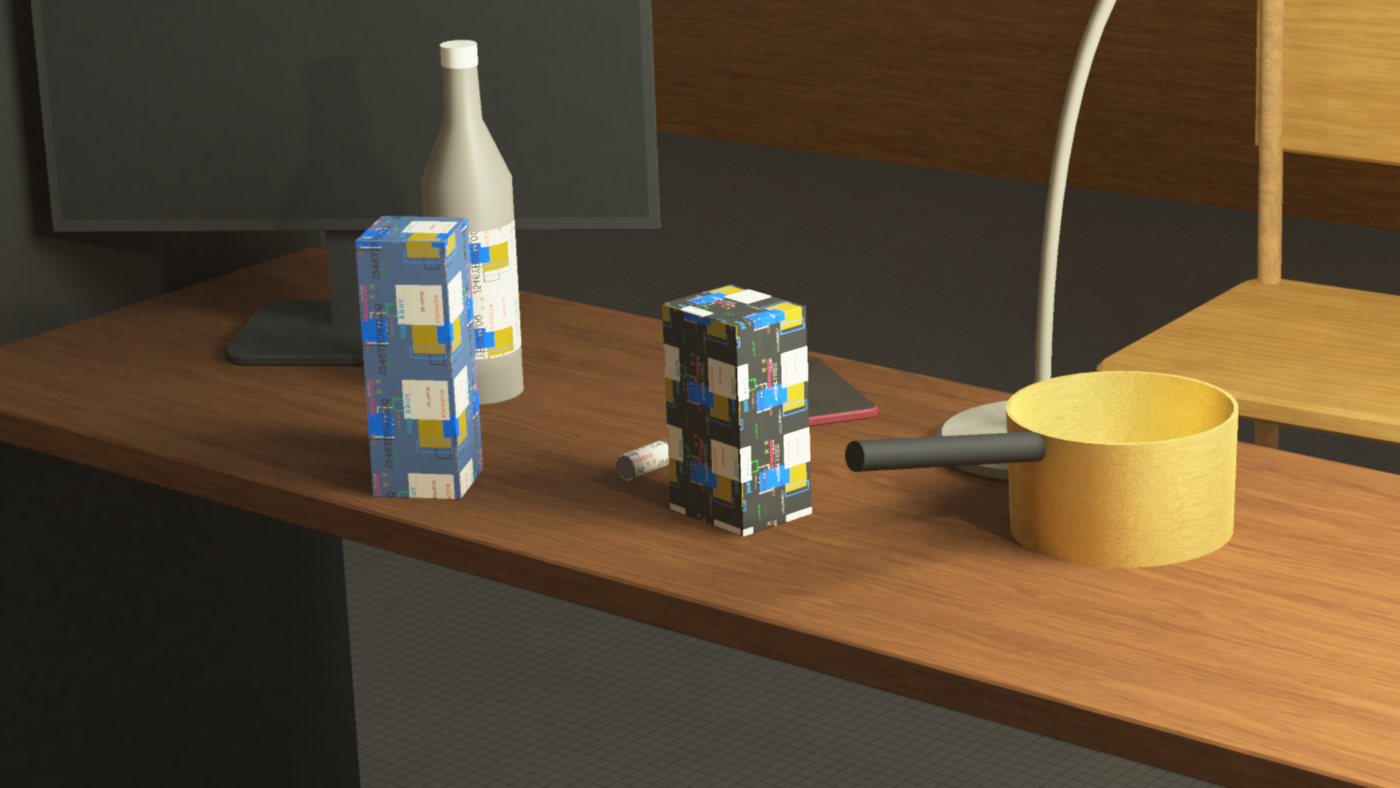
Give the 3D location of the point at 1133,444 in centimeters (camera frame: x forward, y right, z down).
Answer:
(245.8, 30.9, 3.6)

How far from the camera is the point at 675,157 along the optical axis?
663.8 cm

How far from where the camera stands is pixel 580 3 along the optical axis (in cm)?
297.2

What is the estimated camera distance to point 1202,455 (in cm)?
247.9

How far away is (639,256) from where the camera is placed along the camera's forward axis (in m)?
5.987

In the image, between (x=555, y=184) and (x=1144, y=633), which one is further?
(x=555, y=184)

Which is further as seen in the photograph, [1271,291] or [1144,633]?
[1271,291]

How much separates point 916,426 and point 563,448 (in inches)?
11.33

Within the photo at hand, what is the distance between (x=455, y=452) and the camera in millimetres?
2667

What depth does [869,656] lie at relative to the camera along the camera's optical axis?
7.766 ft

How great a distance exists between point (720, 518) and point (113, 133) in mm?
779

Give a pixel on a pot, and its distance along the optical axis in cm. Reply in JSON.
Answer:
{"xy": [1100, 480], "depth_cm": 247.2}

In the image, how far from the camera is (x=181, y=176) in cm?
306.4

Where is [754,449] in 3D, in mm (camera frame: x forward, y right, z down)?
(2566, 41, 41)

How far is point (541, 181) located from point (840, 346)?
2.454 meters

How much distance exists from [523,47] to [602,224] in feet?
0.562

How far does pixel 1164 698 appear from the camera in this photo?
2265 millimetres

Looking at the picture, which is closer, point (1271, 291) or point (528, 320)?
point (528, 320)

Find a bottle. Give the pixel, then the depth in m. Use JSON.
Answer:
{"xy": [487, 203], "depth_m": 2.853}
